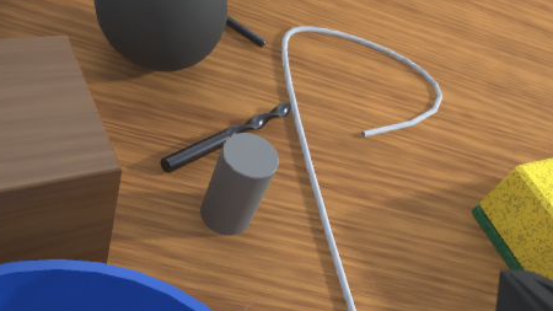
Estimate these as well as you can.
camera to the ball @ column 161, row 7 distance pls
In centimetres, please. Just the number.
Answer: 22.0
Depth reading at pixel column 177, row 273 (centimetres)? Just the number.
Answer: 19.9
Please verify whether the lens is less than 10 cm from the cylinder @ column 239, row 182.
Answer: no
